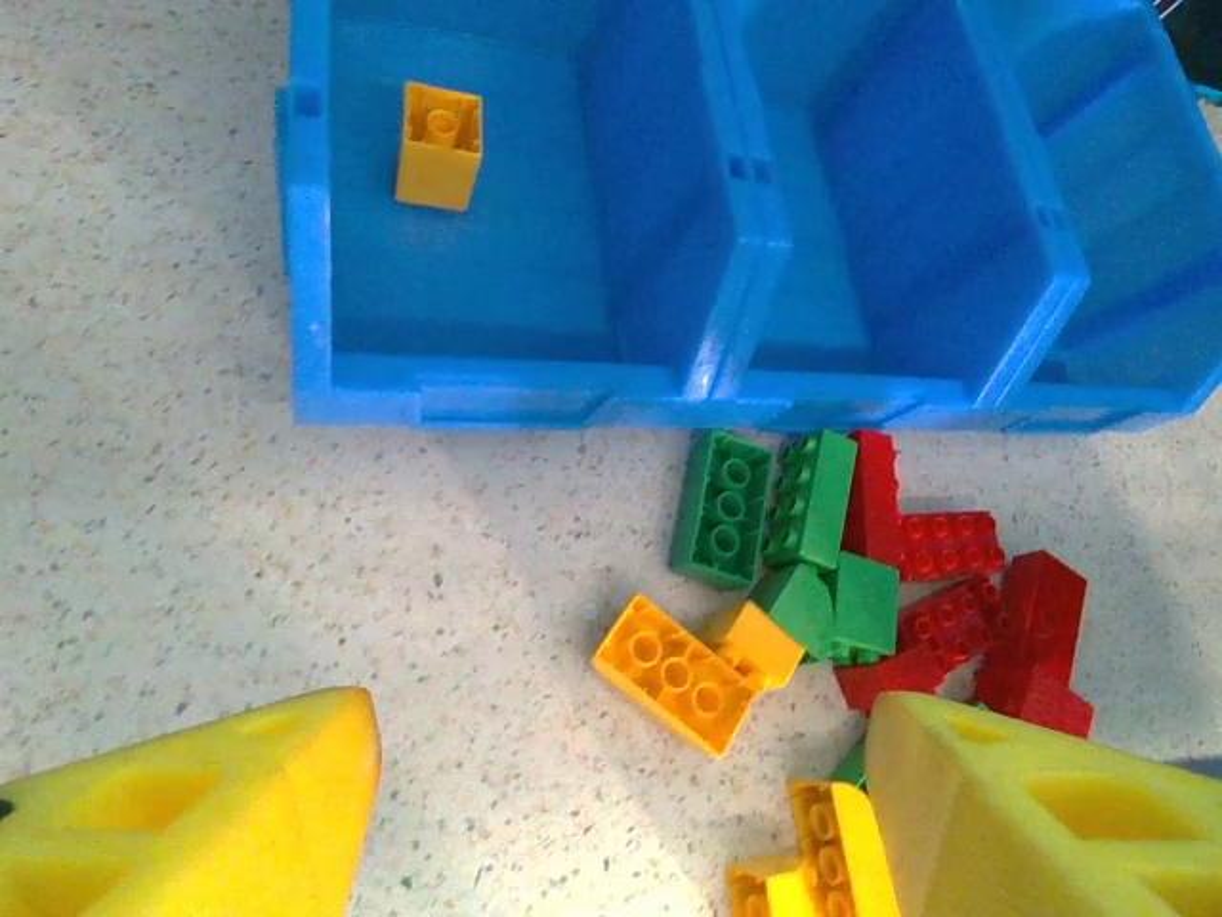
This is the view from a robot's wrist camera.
If the yellow lego near (443,119) were slid to the green lego near (722,505), which way would it move in the image, down or up?
1: up
2: down
2: down
Hey, can you tell me if the yellow brick near (646,658) is narrower than 0.02 m?
1: No
2: Yes
1: No
Toward the yellow lego near (443,119): must the green lego near (722,505) shift left or right in the frame?
1: right
2: left
2: left
